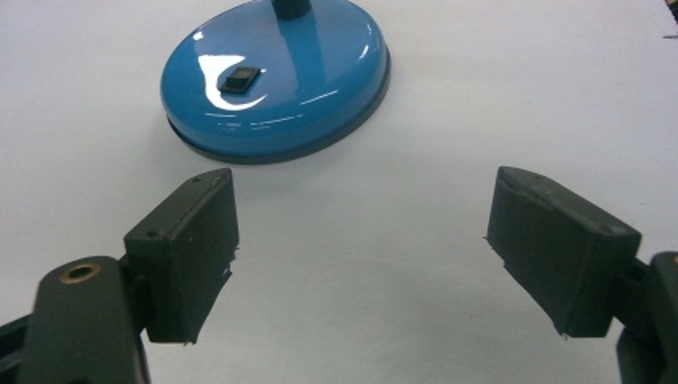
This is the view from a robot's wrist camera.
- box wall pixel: Not in this picture
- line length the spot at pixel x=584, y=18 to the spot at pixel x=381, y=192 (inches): 7
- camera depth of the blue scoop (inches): Not in view
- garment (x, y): Not in view
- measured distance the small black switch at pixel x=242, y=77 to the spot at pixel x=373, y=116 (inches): 3
